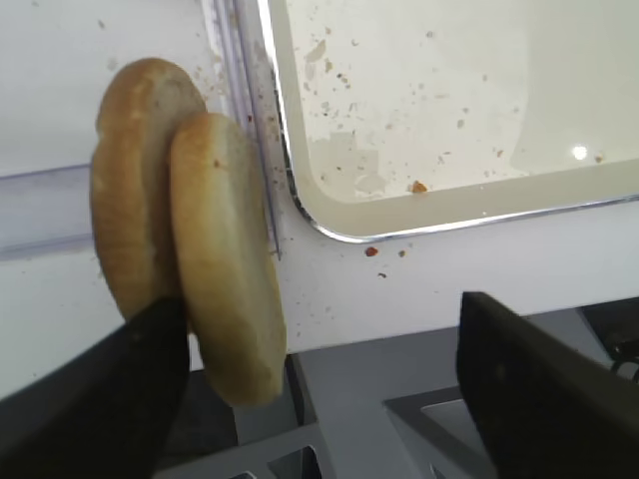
Input: I need to know: is the spot at (180, 233) nearer the camera than the spot at (315, 102) is?
A. Yes
B. No
Output: A. Yes
Input: Is the spot at (132, 174) nearer the camera than the spot at (62, 443) is?
A. No
B. Yes
Output: A. No
Input: Camera-to-spot at (70, 166) range?
A. 35.5 cm
B. 20.1 cm
Output: B. 20.1 cm
Input: If I'm looking through this camera, how far away is the spot at (476, 116)?
A. 5.8 cm
B. 21.1 cm
C. 8.9 cm
D. 13.7 cm
Output: B. 21.1 cm
